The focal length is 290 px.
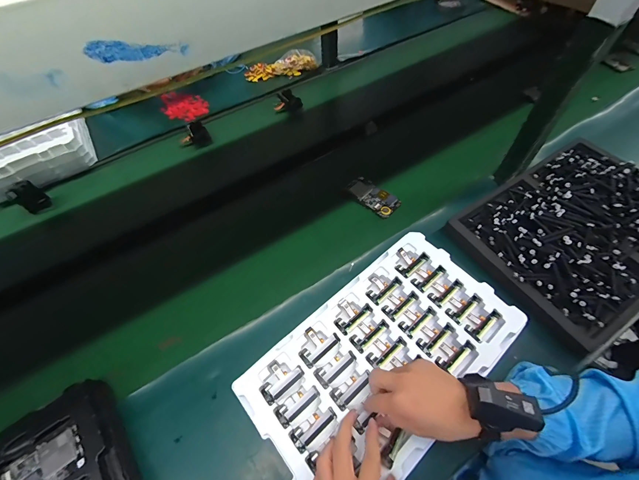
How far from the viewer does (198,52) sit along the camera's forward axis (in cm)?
18.2

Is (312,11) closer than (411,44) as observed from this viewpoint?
Yes

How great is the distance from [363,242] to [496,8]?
1.25m

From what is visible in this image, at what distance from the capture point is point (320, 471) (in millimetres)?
356

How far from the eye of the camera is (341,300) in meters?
0.51

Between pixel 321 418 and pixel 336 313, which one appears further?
pixel 336 313

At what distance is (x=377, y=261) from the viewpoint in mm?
555

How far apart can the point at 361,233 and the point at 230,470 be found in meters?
0.49

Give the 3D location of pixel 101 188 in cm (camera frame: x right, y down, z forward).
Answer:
(-56.8, -13.4, 75.0)

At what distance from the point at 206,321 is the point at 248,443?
262 mm

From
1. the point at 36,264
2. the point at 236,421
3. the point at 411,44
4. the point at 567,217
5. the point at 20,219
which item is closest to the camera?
the point at 236,421

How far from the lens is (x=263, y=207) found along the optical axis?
682mm

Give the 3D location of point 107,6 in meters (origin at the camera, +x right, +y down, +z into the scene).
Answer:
(-0.109, -0.120, 0.148)

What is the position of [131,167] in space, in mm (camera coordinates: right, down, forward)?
(-509, -197, 780)

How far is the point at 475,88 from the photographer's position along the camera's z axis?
94.6cm

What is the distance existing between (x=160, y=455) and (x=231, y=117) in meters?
0.81

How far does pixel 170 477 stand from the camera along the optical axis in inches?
16.06

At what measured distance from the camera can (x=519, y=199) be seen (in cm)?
58.2

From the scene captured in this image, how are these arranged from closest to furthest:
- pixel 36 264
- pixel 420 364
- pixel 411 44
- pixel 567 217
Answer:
1. pixel 420 364
2. pixel 567 217
3. pixel 36 264
4. pixel 411 44

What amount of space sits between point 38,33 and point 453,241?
58.4 cm

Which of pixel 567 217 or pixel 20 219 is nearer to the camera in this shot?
pixel 567 217

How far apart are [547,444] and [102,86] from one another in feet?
1.75

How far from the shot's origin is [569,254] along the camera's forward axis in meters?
0.48
